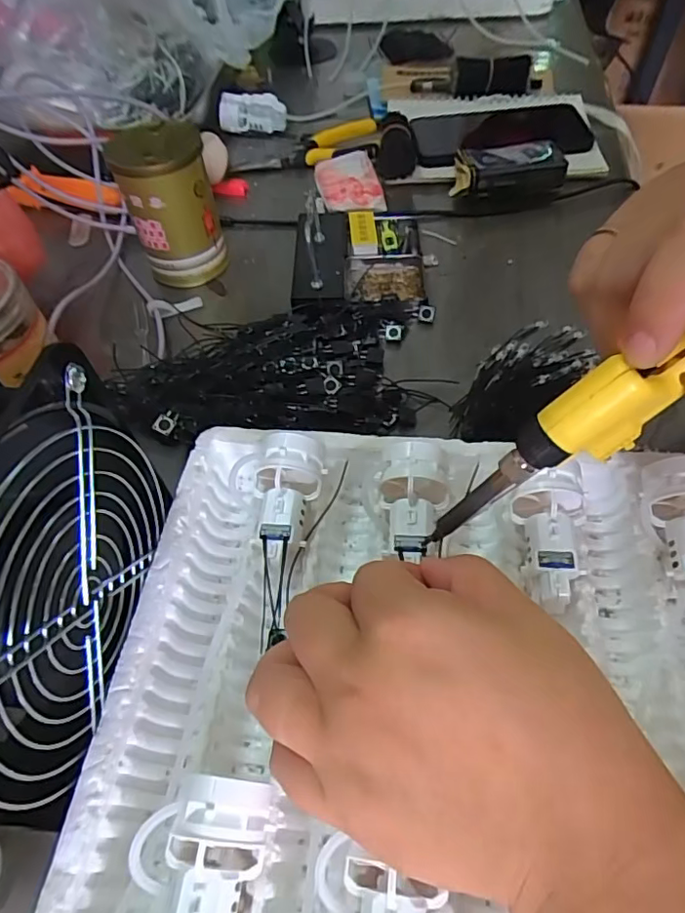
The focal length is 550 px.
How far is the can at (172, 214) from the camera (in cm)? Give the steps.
Opposite edges: (148, 124), (184, 289)
True size ~ 12.9 cm
Size in the image = sqrt((184 - 148)**2 + (289 - 124)**2) = 169 px
Depth = focal length * true size / size in the image = 550 * 12.9 / 169 = 42.0 cm
